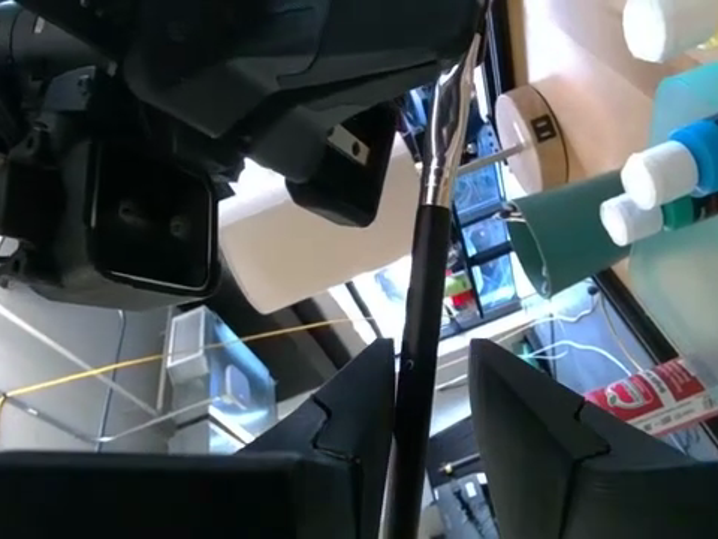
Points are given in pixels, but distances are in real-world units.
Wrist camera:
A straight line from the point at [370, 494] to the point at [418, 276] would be 46 mm long.
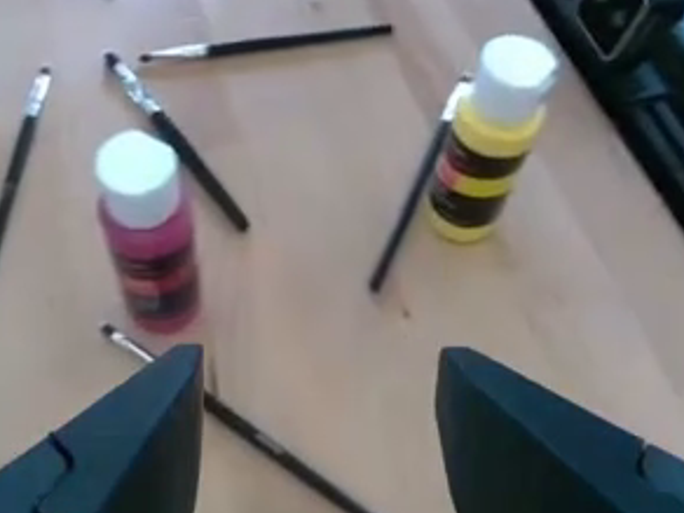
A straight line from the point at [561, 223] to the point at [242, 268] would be 153 mm long.
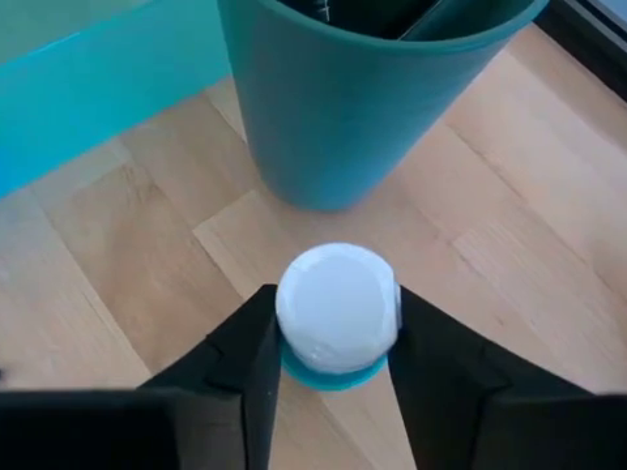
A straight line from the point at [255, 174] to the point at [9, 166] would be 104 mm long.
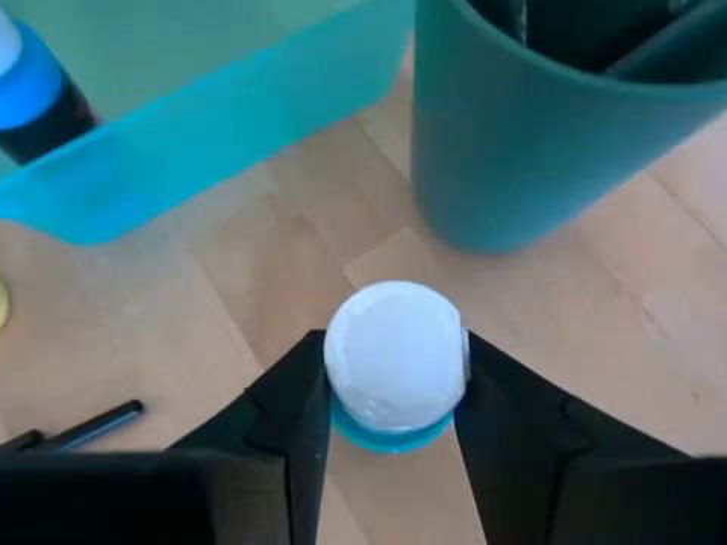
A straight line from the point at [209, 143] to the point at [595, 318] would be 167 mm long.
